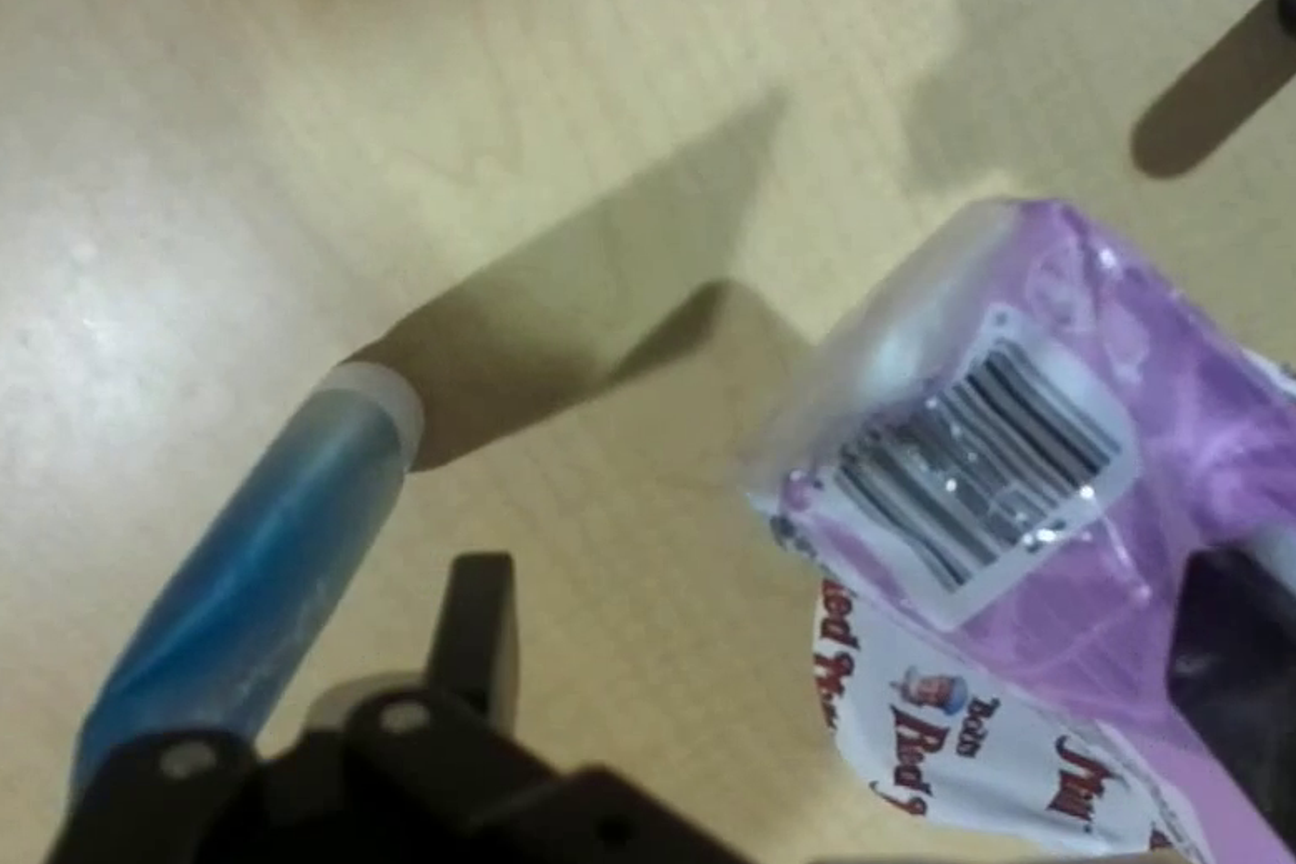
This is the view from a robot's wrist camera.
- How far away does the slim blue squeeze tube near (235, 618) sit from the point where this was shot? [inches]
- 6.8 in or so.
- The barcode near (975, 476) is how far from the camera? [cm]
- The barcode near (975, 476) sits about 16.6 cm away.
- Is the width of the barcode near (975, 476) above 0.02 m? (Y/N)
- Y
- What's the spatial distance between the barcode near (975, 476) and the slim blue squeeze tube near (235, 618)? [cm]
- 10.5 cm
